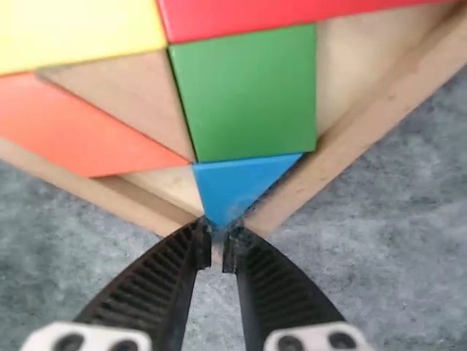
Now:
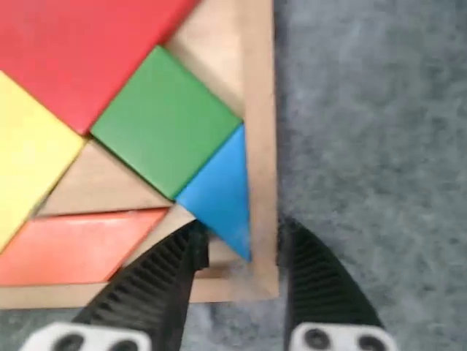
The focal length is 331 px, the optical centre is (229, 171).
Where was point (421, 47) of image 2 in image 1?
out of view
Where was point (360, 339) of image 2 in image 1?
on the gripper
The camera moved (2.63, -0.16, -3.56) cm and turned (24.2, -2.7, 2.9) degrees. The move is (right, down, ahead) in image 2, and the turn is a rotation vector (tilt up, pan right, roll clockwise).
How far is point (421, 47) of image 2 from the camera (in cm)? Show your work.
Match in image 1: out of view, so can't triangulate
Estimated depth ≈ 11.1 cm
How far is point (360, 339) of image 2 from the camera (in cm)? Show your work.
Match in image 1: it moves with the camera, so can't triangulate
Estimated depth ≈ 7.5 cm
